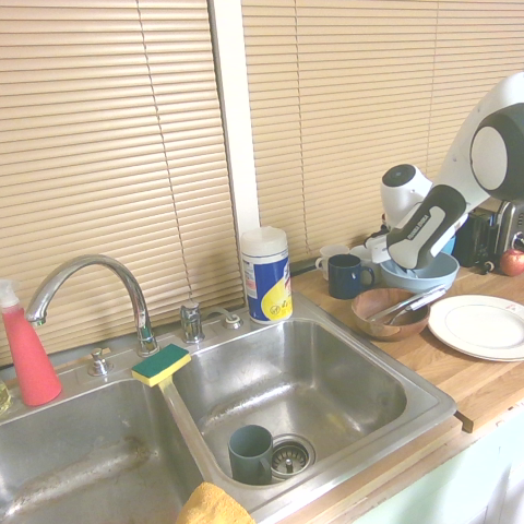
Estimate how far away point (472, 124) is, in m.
0.575
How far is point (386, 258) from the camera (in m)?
1.040
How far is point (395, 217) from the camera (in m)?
0.908
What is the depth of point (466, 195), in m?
0.645
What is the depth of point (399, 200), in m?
0.860
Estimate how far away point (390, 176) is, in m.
0.863
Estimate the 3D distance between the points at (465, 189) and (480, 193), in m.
0.023
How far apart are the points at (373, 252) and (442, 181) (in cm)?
37.0
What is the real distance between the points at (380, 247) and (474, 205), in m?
0.353
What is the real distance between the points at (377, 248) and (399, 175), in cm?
20.6
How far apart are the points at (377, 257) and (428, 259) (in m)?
0.234
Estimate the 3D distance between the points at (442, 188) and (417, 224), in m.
0.093
